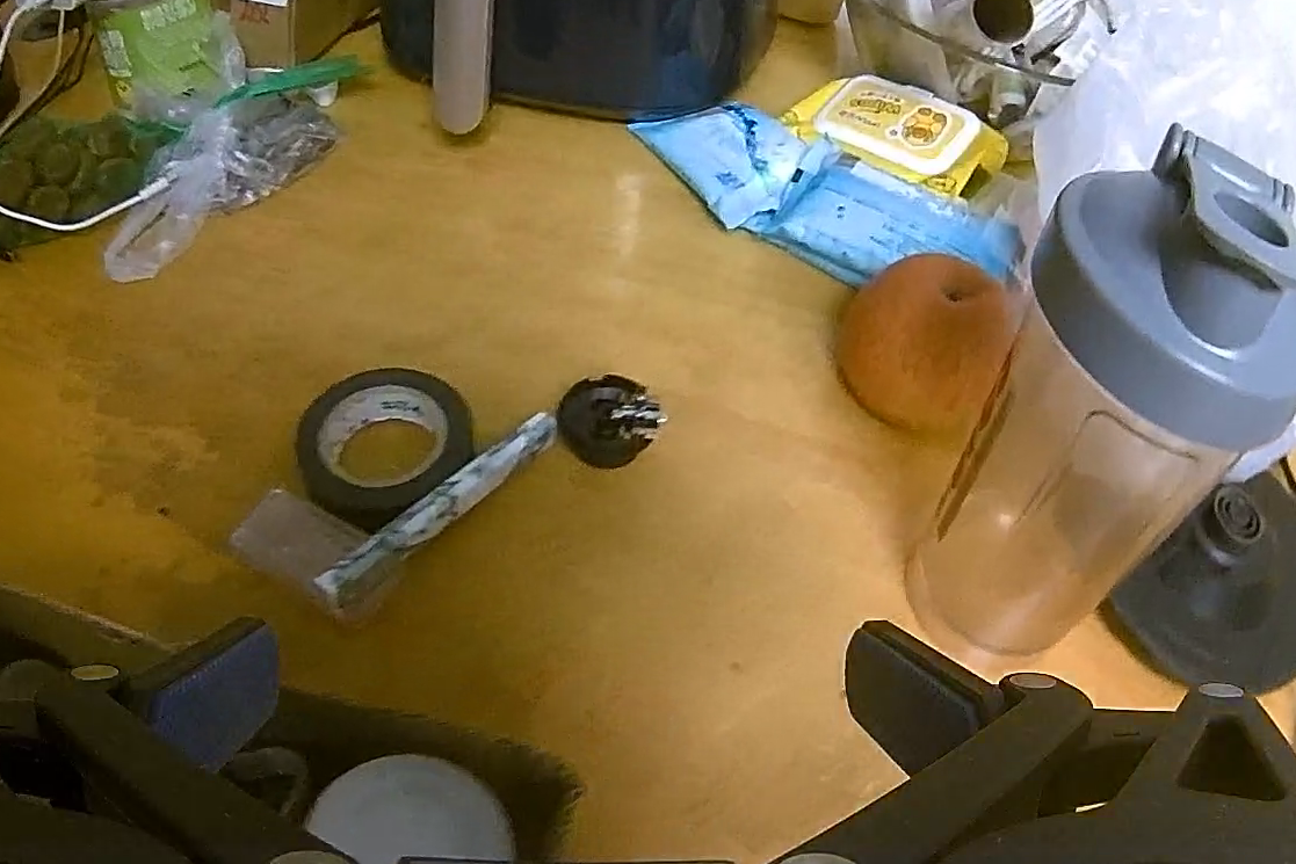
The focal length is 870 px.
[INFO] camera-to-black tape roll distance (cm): 36.4
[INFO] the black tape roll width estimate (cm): 7.5
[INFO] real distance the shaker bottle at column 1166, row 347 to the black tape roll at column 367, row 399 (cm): 29.8
